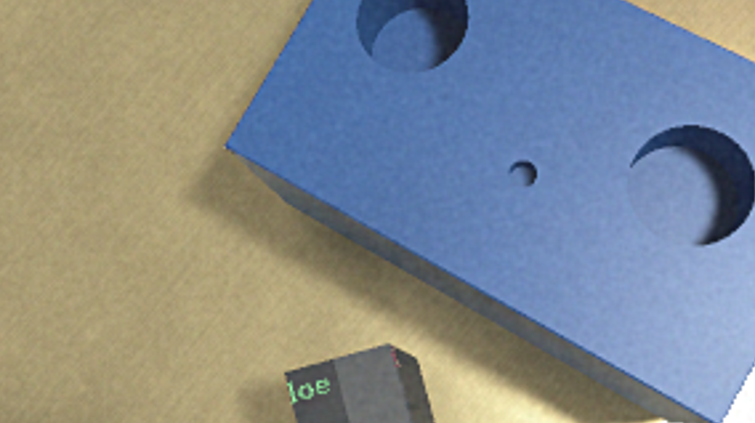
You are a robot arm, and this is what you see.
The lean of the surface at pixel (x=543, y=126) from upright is 90°.
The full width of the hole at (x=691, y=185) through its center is 2.4 cm.
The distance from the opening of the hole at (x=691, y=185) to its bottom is 1.6 cm.
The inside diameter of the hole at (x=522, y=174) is 0.6 cm.
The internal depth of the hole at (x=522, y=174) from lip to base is 0.5 cm.
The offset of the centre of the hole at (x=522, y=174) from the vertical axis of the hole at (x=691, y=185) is 3.2 cm.
